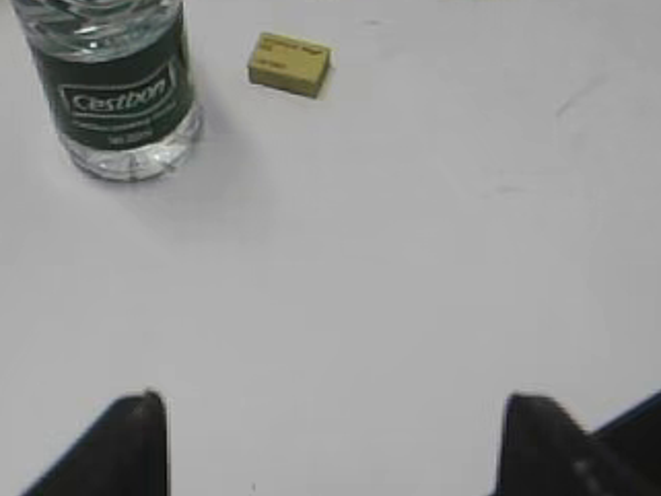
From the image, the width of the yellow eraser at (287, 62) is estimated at 23 millimetres.
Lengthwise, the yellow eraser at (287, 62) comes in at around 32 millimetres.
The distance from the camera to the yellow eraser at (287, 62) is 436 millimetres.
